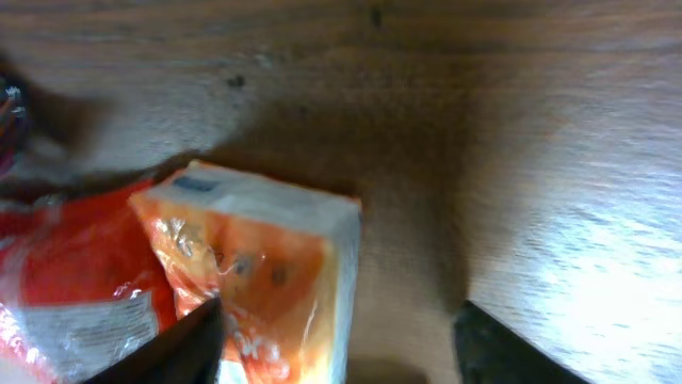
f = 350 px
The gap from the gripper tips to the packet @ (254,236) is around 34mm.
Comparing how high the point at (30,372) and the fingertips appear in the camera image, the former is lower.
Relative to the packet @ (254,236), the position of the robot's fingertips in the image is lower.
